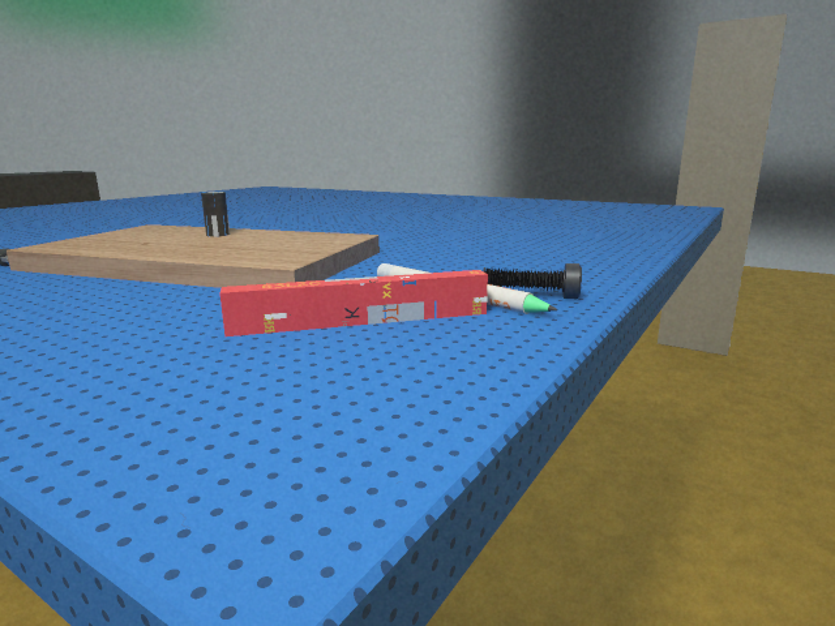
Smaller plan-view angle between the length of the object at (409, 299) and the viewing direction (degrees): 76°
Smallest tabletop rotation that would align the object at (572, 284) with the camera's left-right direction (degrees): 12°
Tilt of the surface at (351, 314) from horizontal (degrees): 90°
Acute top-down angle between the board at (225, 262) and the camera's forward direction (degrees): 72°
